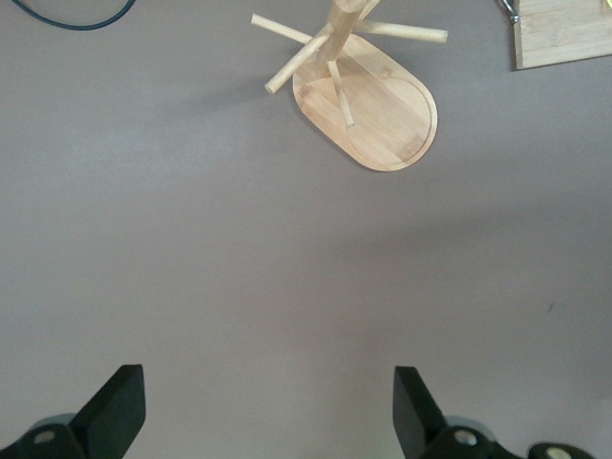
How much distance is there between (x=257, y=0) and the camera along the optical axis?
57.1cm

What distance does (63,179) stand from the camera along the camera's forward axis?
60.4 centimetres

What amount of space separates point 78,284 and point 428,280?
534 mm

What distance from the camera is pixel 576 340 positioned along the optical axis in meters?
0.675

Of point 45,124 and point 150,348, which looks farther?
point 150,348

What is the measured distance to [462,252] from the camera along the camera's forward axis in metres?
0.644

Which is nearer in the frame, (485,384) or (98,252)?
(98,252)

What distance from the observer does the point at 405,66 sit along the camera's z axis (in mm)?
593

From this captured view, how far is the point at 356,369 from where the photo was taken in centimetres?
67.2

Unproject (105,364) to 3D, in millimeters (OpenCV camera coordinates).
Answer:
(-317, 213, 657)

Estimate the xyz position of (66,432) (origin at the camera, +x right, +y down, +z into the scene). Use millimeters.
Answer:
(-62, 52, 107)

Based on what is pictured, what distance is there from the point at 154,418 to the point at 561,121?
0.769 meters

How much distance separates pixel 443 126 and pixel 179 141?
0.377m

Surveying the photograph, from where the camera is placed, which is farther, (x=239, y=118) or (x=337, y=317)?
(x=337, y=317)

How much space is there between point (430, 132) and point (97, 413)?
570 millimetres

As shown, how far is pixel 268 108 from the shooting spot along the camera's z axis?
0.597m

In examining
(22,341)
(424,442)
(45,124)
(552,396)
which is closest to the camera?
(424,442)

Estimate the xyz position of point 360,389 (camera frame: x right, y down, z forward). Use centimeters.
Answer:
(8.7, 25.7, 67.9)

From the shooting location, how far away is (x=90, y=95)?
58.5 centimetres

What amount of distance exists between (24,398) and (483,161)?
80.2 cm

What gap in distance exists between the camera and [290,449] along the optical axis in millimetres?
694

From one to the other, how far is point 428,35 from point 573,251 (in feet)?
1.541

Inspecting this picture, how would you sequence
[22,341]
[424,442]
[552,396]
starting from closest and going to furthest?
[424,442] < [22,341] < [552,396]
